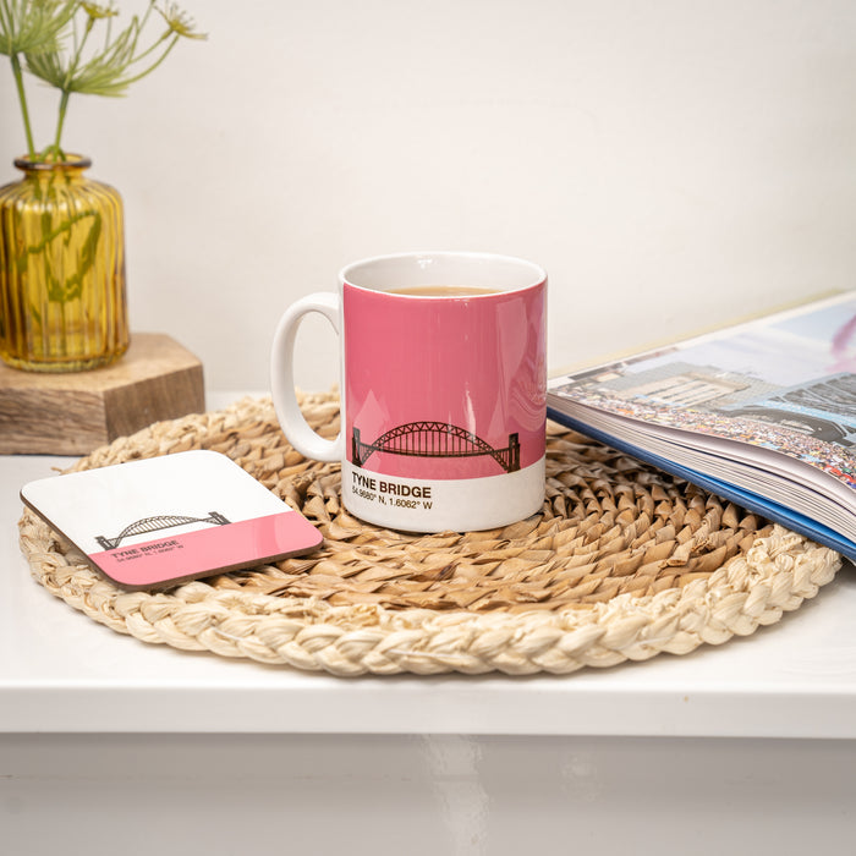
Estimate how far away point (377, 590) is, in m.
0.710
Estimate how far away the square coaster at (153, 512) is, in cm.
75.1
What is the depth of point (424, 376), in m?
0.744
